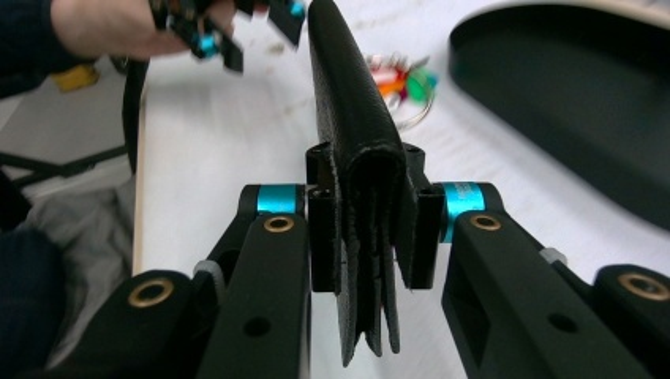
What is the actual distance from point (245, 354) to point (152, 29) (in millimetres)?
328

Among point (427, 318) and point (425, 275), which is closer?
point (425, 275)

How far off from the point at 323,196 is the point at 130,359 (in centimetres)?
5.1

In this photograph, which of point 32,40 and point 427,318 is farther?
point 32,40

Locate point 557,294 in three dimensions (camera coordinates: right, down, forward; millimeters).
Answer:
(36, 17, 56)

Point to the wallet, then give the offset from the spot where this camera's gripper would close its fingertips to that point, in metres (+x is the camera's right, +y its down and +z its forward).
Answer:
(364, 190), offset (-0.001, -0.006, -0.020)

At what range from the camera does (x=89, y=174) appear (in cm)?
150.3

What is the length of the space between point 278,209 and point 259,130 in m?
0.24

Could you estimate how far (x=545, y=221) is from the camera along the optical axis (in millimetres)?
203

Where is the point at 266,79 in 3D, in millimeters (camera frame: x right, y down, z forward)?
(-77, -122, 384)

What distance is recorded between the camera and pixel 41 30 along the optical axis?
0.31 m

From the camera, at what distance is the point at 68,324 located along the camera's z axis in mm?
303

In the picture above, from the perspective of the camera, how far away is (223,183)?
0.27 m

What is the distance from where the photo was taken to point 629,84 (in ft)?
0.91

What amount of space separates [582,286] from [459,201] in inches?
1.21

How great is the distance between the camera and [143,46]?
1.036ft

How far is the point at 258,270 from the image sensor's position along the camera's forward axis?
0.201ft
